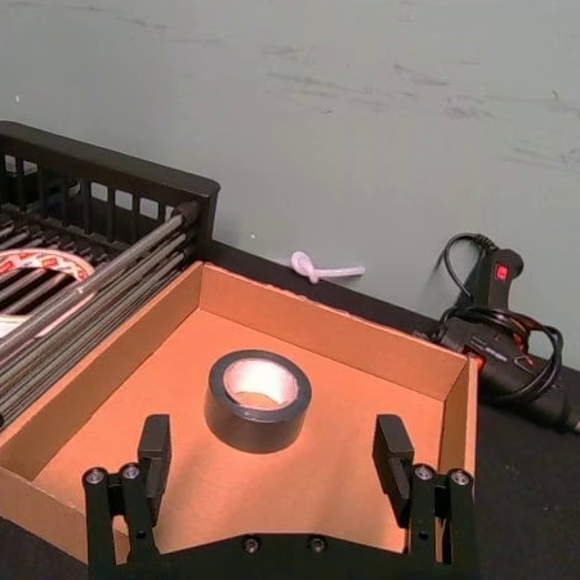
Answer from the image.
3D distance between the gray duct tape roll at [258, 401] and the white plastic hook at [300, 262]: 0.17 m
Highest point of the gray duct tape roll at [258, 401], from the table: 0.03 m
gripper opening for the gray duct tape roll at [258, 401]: 0.06 m
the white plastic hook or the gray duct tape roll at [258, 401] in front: the gray duct tape roll
